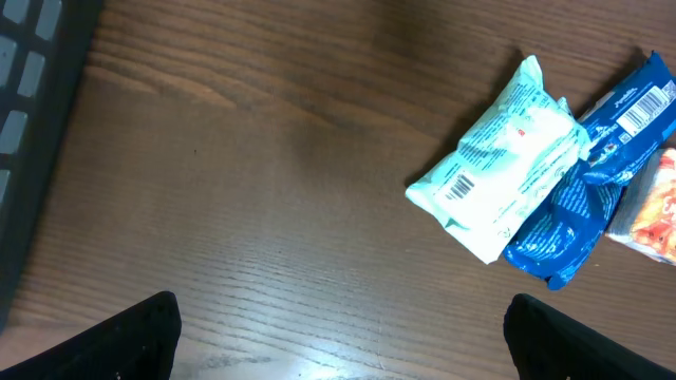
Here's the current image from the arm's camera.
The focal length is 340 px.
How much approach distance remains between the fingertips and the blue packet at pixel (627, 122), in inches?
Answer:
About 6.5 in
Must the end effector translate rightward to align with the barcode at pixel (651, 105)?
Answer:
Yes
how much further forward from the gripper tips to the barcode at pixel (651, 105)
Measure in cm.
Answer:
About 17.1 cm
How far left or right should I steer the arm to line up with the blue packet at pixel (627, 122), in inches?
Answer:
Right 8.0 in
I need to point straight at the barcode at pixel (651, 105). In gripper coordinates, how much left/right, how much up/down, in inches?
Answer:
Right 8.6 in, then up 0.8 in
